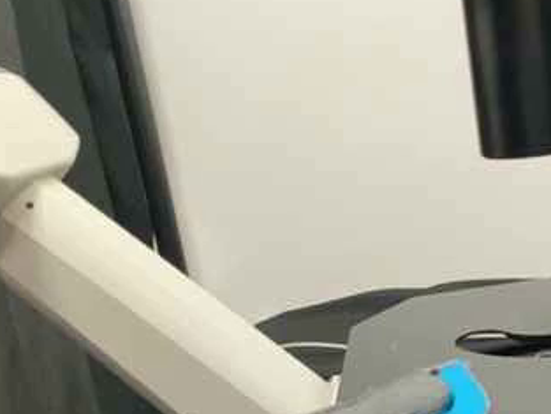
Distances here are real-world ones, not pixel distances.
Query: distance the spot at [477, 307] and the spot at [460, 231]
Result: approximately 644mm
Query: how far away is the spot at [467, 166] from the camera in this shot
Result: approximately 969mm
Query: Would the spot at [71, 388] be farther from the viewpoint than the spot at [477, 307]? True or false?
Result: true
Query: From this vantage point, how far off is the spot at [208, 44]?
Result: approximately 1032mm
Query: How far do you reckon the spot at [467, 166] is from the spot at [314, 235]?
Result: approximately 222mm
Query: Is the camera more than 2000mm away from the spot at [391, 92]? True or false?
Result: false
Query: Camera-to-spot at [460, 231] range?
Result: approximately 983mm
